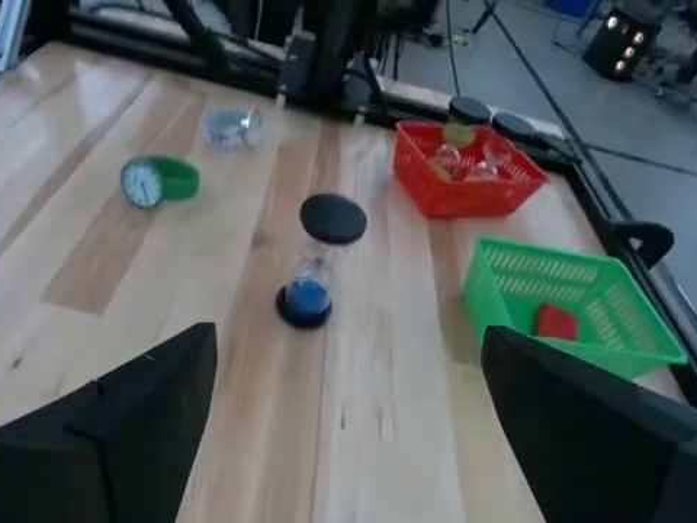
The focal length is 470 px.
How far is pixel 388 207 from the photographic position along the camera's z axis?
52.4 centimetres

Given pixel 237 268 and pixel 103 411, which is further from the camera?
pixel 237 268

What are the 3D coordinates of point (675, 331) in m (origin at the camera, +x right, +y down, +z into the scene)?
(0.312, 0.068, 0.477)

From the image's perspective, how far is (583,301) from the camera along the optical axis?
0.475 m

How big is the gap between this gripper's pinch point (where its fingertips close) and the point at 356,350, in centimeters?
26.6

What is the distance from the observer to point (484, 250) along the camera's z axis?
43.4cm

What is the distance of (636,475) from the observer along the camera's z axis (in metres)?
0.067

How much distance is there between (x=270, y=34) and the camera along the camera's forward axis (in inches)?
41.94

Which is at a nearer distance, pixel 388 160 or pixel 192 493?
pixel 192 493

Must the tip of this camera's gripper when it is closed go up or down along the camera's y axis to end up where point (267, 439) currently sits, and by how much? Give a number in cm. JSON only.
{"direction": "down", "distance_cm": 9.5}

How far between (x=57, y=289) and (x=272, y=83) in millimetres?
403

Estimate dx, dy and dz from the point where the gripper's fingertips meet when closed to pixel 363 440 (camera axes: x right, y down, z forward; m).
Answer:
(0.009, 0.102, 0.209)

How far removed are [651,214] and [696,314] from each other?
788mm

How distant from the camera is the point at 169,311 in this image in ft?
1.127

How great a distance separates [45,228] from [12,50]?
0.970 feet

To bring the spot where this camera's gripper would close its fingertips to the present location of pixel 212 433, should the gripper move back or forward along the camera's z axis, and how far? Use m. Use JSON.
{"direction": "forward", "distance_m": 0.180}

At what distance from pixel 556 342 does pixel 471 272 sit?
0.319 feet

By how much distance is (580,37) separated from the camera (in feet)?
16.554

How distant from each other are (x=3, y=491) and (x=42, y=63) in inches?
25.71

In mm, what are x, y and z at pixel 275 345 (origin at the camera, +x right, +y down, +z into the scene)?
(-56, 63, 351)

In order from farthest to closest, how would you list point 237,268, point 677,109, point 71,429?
1. point 677,109
2. point 237,268
3. point 71,429

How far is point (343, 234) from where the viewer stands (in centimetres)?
30.7

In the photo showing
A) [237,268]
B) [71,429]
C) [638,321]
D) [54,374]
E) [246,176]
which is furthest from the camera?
[246,176]

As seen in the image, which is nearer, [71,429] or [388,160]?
[71,429]

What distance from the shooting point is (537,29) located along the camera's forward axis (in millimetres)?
5025

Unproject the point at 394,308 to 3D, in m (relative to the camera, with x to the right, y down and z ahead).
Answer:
(0.039, 0.041, 0.416)

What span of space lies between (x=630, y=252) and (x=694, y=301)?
209.1cm
